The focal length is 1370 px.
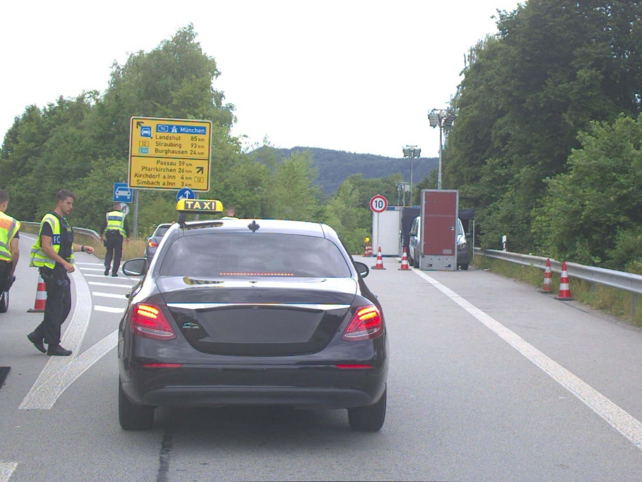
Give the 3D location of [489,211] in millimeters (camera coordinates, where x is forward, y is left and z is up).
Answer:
(61675, -7562, 1309)

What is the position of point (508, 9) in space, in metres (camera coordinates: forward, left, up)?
(47.74, -6.53, 7.99)

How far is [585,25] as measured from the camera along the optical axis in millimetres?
45547

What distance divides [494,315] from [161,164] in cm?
3561

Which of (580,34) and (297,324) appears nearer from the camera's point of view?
(297,324)

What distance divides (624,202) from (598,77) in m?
16.4

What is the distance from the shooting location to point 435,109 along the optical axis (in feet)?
152

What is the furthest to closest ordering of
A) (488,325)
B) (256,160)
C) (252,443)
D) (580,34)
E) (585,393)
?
(256,160)
(580,34)
(488,325)
(585,393)
(252,443)

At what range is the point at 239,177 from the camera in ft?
216

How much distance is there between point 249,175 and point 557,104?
23846 millimetres

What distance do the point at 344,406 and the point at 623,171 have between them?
21634 mm

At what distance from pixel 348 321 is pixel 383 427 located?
3.24 feet

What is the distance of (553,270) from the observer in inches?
1364

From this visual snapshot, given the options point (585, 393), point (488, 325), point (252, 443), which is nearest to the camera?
point (252, 443)

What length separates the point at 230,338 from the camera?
28.5ft

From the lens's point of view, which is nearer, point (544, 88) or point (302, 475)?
point (302, 475)

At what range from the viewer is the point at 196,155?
185 feet

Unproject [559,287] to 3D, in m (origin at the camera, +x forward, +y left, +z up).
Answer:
(31.02, -5.39, -1.05)

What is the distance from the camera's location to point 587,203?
97.9ft

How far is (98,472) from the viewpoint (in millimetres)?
8138

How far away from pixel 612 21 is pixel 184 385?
41.3m

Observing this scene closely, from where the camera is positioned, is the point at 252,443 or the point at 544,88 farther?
the point at 544,88

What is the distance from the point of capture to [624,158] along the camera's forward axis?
95.0 ft
